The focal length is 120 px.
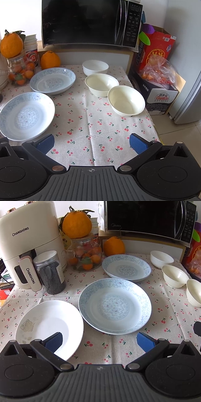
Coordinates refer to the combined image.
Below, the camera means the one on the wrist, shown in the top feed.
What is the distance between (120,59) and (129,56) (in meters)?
0.056

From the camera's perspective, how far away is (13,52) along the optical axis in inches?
11.87

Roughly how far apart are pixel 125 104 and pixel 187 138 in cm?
72.0

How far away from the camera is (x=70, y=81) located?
428mm

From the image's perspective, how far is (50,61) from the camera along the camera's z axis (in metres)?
0.445

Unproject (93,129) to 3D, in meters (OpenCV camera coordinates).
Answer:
(-0.017, 0.075, 0.294)

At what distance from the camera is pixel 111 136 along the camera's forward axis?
28.5 centimetres

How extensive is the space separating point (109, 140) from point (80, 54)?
0.451 meters

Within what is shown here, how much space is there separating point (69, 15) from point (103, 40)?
0.640 feet

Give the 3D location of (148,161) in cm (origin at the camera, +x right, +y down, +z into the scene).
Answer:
(3.3, 4.0, 6.4)

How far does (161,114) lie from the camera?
0.818 metres

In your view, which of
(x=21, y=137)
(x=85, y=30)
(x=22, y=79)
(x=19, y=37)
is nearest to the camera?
(x=21, y=137)

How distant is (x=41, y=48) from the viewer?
50.9 cm

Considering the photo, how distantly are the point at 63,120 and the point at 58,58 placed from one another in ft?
1.025

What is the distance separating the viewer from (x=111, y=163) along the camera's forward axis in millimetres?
229

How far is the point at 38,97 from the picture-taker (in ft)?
1.075

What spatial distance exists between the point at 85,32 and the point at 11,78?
37.0 cm

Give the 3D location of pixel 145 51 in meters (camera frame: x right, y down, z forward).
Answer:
(0.292, -0.319, 0.660)

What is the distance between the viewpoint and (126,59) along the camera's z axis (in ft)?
2.017

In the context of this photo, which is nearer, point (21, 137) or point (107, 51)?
point (21, 137)

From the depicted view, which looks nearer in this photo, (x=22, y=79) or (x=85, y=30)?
(x=22, y=79)

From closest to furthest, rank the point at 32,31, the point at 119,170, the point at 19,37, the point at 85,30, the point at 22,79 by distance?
1. the point at 119,170
2. the point at 19,37
3. the point at 22,79
4. the point at 85,30
5. the point at 32,31
